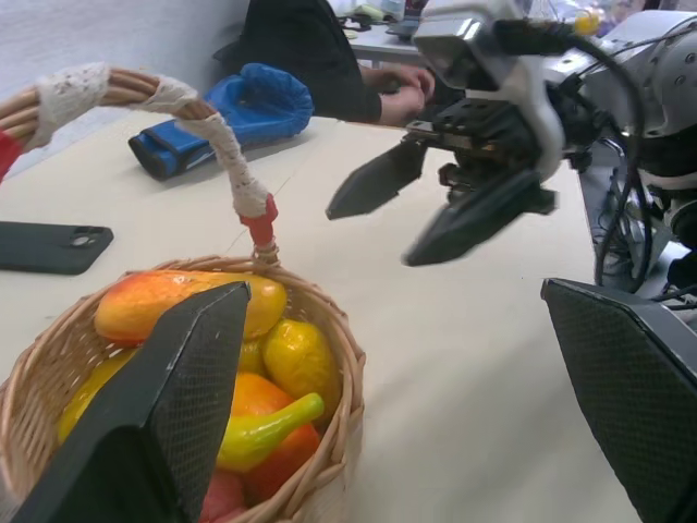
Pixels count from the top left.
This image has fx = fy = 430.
From where this photo was taken, how far away is the spot at (344, 460)? Answer in a sentence. Answer: The distance between the lens and the spot at (344, 460) is 7.7 inches.
From where this photo was taken, how far away is the spot at (345, 58)? Answer in a sentence. Answer: The distance between the lens and the spot at (345, 58) is 38.0 inches.
From where this photo was taken, how far away is the spot at (222, 413)? Answer in a sentence. Answer: The distance between the lens and the spot at (222, 413) is 3.1 inches.
From where this photo was taken, how far away is the spot at (22, 493)? Answer in a sentence. Answer: The distance between the lens and the spot at (22, 493) is 7.5 inches.
From where this photo was taken, how far away is the spot at (623, 437)? Answer in a sentence. Answer: The distance between the lens and the spot at (623, 437) is 2.9 inches.
